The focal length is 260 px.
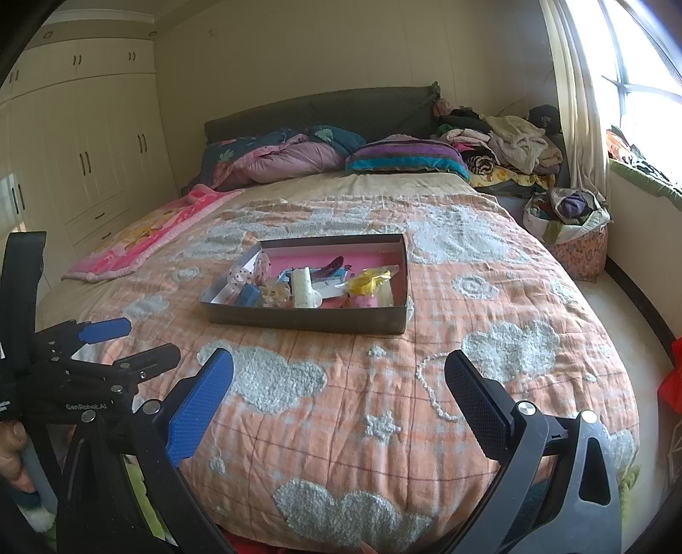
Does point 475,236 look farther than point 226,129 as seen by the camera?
No

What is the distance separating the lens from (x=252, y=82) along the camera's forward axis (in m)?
1.892

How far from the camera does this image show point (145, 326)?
1.242 feet

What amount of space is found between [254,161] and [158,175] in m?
1.877

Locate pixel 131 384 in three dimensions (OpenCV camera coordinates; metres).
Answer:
(-0.117, 0.059, 0.104)

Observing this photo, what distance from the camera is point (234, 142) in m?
1.408

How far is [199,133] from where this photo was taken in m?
2.194

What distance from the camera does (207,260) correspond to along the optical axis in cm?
58.4

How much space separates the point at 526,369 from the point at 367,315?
8.18 inches

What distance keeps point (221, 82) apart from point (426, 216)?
2.614 metres

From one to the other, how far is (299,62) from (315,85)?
0.297 m

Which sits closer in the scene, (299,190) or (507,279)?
(507,279)

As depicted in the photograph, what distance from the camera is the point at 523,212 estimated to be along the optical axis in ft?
4.476

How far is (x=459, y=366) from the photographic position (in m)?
0.098

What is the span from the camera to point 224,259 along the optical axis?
1.880ft

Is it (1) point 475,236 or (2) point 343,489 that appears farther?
(1) point 475,236

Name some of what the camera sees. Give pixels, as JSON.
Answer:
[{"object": "laundry bag", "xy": [567, 230]}]

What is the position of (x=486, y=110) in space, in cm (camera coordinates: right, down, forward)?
(129.0, -147.8, 166.4)
